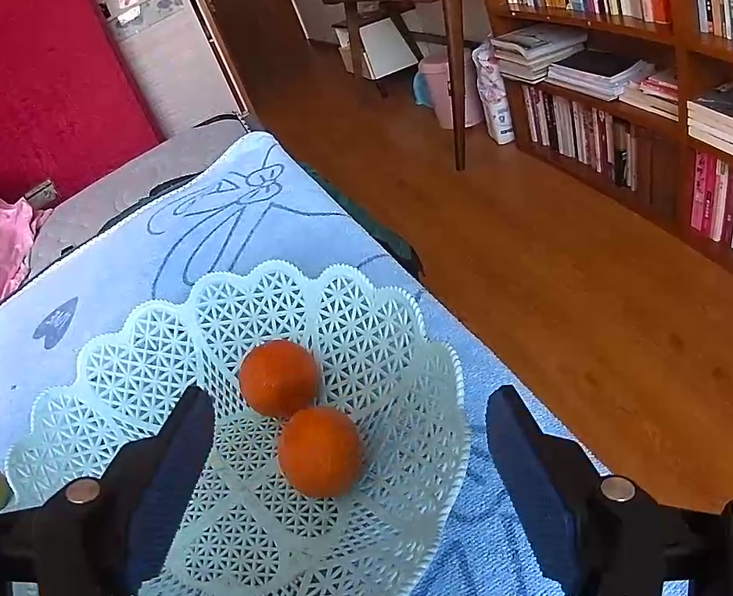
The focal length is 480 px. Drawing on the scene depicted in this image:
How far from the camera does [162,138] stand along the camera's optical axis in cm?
286.8

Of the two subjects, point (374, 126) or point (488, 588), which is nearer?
point (488, 588)

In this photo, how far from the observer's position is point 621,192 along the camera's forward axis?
53.57 inches

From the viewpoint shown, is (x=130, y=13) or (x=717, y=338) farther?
(x=130, y=13)

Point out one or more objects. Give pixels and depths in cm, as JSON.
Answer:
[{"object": "pale green lattice basket", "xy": [399, 323], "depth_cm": 21.2}]

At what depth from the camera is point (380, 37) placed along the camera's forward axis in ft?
8.153

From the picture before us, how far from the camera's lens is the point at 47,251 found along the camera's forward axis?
1.571m

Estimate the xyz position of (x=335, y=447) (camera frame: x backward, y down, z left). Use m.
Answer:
(-0.182, 0.058, 0.012)

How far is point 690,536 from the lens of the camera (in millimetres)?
66

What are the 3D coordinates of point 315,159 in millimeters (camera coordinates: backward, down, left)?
(-2312, -687, 250)

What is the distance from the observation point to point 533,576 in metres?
0.151

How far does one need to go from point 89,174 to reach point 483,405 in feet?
10.236

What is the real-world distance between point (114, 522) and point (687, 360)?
1.147 metres

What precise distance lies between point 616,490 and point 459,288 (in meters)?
1.278

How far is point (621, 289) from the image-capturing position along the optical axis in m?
1.128

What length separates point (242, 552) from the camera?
0.185m

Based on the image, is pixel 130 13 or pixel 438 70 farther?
pixel 130 13
